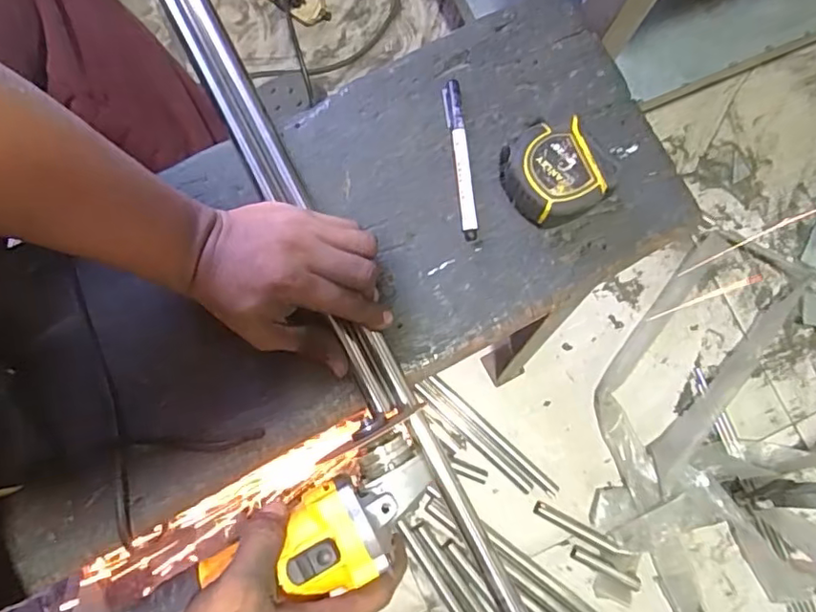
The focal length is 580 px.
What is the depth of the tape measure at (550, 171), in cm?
46.1
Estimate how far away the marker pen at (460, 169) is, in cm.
47.5
